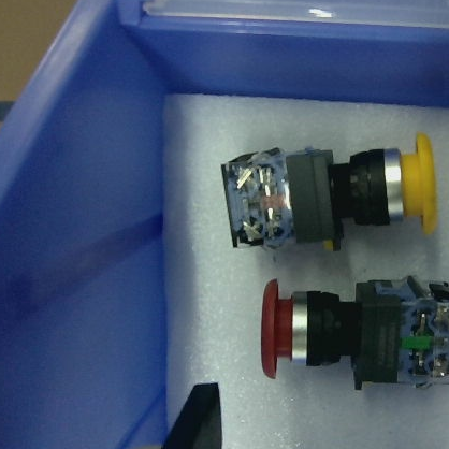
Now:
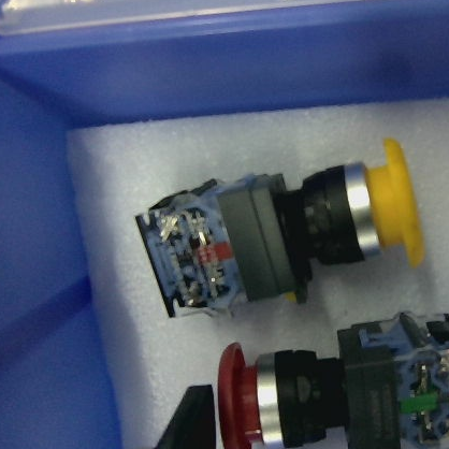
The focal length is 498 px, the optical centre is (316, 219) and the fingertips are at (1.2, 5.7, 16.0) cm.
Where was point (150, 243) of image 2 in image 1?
[229, 187]
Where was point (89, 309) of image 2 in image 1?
[159, 241]
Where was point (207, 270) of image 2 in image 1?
[269, 214]
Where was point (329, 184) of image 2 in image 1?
[371, 160]
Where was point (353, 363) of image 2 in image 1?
[369, 303]
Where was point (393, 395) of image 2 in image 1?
[397, 333]
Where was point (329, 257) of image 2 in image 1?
[363, 217]
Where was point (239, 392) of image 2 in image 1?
[277, 317]
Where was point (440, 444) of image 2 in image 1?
[428, 378]
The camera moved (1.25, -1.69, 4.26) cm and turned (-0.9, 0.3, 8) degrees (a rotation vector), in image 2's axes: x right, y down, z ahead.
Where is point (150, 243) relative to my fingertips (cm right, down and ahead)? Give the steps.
Match in image 1: (229, 187)
Lens distortion: small
With the camera's turn undone = (229, 187) rotated by (0.9, -0.3, -8) degrees = (222, 192)
Parallax in x = 222 − 150 = 72 px
Pixels from centre = 222 − 316 = -94 px
Depth = (focal length × move right − pixels from centre × move ahead) / parallax = (498 × 1.25 − (-94) × 4.26) / 72 = (622.5 − (-400.44)) / 72 = 1022.94 / 72 = 14.2 cm
Right of the camera = (x − centre x) × depth / focal length = (150 − 316) × 14.2 / 498 = -4.7 cm
Down from the camera = (y − centre y) × depth / focal length = (243 − 219) × 14.2 / 498 = 0.7 cm
Offset = (right, down, depth) − fingertips = (-4.7, 0.7, 14.2) − (1.2, 5.7, 16.0) = (-5.9, -5.0, -1.8) cm
Between the fingers? no
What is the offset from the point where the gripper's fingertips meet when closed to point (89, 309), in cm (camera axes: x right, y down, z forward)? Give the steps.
Match in image 1: (159, 241)
Lens distortion: small
With the camera's turn undone = (159, 241) rotated by (0.9, -0.3, -8) degrees = (160, 255)
Parallax in x = 160 − 89 = 71 px
Pixels from centre = 160 − 316 = -156 px
Depth = (focal length × move right − pixels from centre × move ahead) / parallax = (498 × 1.25 − (-156) × 4.26) / 71 = (622.5 − (-664.56)) / 71 = 1287.06 / 71 = 18.1 cm
Right of the camera = (x − centre x) × depth / focal length = (89 − 316) × 18.1 / 498 = -8.3 cm
Down from the camera = (y − centre y) × depth / focal length = (309 − 219) × 18.1 / 498 = 3.3 cm
Offset = (right, down, depth) − fingertips = (-8.3, 3.3, 18.1) − (1.2, 5.7, 16.0) = (-9.5, -2.4, 2.1) cm
Between the fingers? no
